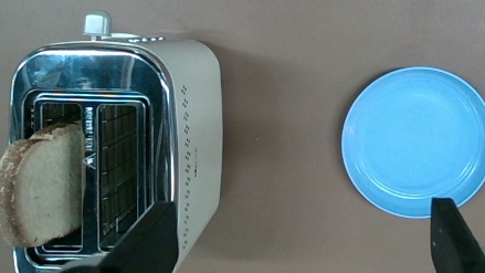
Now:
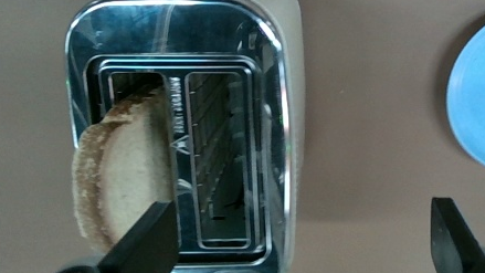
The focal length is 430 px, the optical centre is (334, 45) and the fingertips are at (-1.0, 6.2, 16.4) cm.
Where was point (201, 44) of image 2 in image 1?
[109, 83]
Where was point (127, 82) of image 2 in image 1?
[60, 114]
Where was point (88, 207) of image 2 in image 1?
[4, 200]
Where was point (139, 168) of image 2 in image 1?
[54, 178]
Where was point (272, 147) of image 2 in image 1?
[157, 167]
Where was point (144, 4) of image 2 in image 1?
[72, 53]
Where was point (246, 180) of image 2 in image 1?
[139, 195]
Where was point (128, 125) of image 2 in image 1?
[48, 142]
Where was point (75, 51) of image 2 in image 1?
[18, 86]
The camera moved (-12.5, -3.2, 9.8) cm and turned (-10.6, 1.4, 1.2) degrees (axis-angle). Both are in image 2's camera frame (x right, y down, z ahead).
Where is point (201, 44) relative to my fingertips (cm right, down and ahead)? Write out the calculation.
In image 1: (109, 83)
Lens distortion: small
Without the rotation = (109, 83) rotated by (10.6, -1.4, -1.2) degrees = (95, 8)
Parallax in x = 95 - 201 = -106 px
Pixels from centre = 95 - 334 = -239 px
Depth = (focal length * move right - pixels from centre * move ahead) / parallax = (430 * (-12.5) - (-239) * 9.8) / (-106) = (-5375 - (-2342.2)) / (-106) = -3032.8 / (-106) = 28.6 cm
Right of the camera = (x - centre x) * depth / focal length = (201 - 334) * 28.6 / 430 = -8.8 cm
Down from the camera = (y - centre y) * depth / focal length = (44 - 45) * 28.6 / 430 = -0.1 cm
From the fingertips = (right, down, depth) - fingertips = (-8.8, -0.1, 28.6) - (-1.0, 6.2, 16.4) = (-7.8, -6.3, 12.2) cm
If I closed now, would that point be between the fingertips? no
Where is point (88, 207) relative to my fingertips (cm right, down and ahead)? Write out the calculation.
In image 1: (4, 200)
Lens distortion: small
Without the rotation = (4, 200) rotated by (10.6, -1.4, -1.2) degrees = (6, 123)
Parallax in y = 123 - 207 = -84 px
Pixels from centre = 123 - 45 = 78 px
Depth = (focal length * move down - pixels from centre * move ahead) / parallax = (430 * (-3.2) - 78 * 9.8) / (-84) = (-1376 - 764.4) / (-84) = -2140.4 / (-84) = 25.5 cm
Right of the camera = (x - centre x) * depth / focal length = (88 - 334) * 25.5 / 430 = -14.6 cm
Down from the camera = (y - centre y) * depth / focal length = (207 - 45) * 25.5 / 430 = 9.6 cm
From the fingertips = (right, down, depth) - fingertips = (-14.6, 9.6, 25.5) - (-1.0, 6.2, 16.4) = (-13.6, 3.4, 9.1) cm
If I closed now, would that point be between the fingertips? no
